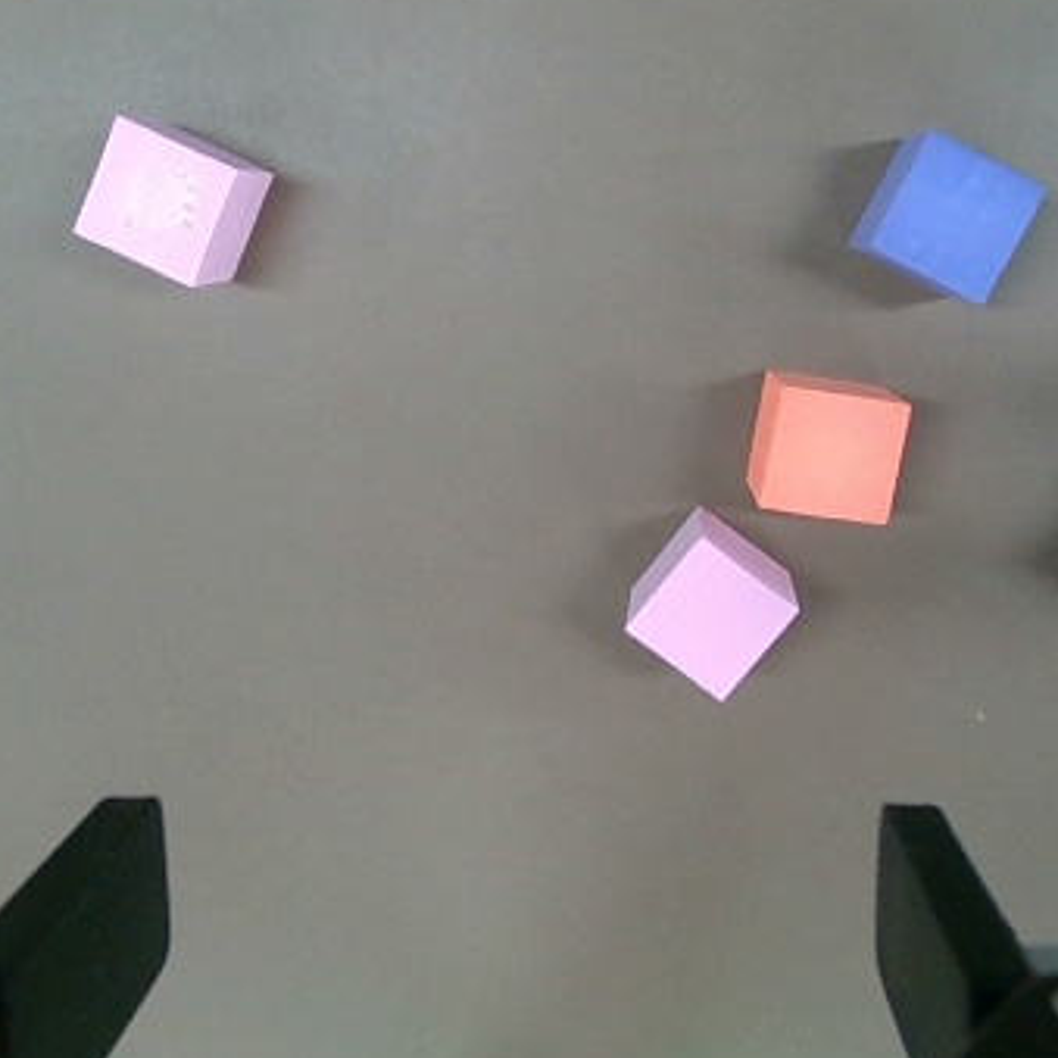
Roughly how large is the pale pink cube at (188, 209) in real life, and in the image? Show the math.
Actual span ≈ 7.4 cm
Endpoints: (97, 172), (247, 233)
Span in pixels = √((247 − 97)² + (233 − 172)²) = 162 px
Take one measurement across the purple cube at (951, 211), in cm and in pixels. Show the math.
Actual span ≈ 6.1 cm
Endpoints: (918, 277), (980, 154)
Span in pixels = √((980 − 918)² + (277 − 154)²) = 138 px
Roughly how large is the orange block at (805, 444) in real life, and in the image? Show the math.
Actual span ≈ 7.1 cm
Endpoints: (753, 437), (901, 459)
Span in pixels = √((901 − 753)² + (459 − 437)²) = 150 px
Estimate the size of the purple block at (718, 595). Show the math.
Actual span ≈ 7.2 cm
Endpoints: (668, 660), (757, 547)
Span in pixels = √((757 − 668)² + (660 − 547)²) = 144 px
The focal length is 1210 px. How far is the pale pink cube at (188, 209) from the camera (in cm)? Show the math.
Distance from the camera = focal length × actual span ÷ span in pixels = 1210 × 7.4 ÷ 162 = 55.3 cm
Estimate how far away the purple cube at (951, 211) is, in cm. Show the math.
Distance from the camera = focal length × actual span ÷ span in pixels = 1210 × 6.1 ÷ 138 = 53.5 cm
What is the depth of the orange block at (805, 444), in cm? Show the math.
Distance from the camera = focal length × actual span ÷ span in pixels = 1210 × 7.1 ÷ 150 = 57.3 cm
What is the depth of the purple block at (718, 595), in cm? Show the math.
Distance from the camera = focal length × actual span ÷ span in pixels = 1210 × 7.2 ÷ 144 = 60.5 cm
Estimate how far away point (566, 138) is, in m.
0.610
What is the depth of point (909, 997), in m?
0.134
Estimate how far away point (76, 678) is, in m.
0.667
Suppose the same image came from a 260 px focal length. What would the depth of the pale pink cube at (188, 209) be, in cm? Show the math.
Distance from the camera = focal length × actual span ÷ span in pixels = 260 × 7.4 ÷ 162 = 11.9 cm
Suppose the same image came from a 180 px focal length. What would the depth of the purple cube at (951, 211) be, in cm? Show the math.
Distance from the camera = focal length × actual span ÷ span in pixels = 180 × 6.1 ÷ 138 = 8.0 cm
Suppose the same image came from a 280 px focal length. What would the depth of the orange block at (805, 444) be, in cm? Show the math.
Distance from the camera = focal length × actual span ÷ span in pixels = 280 × 7.1 ÷ 150 = 13.3 cm
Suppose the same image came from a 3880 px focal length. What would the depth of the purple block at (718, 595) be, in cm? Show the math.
Distance from the camera = focal length × actual span ÷ span in pixels = 3880 × 7.2 ÷ 144 = 194.0 cm
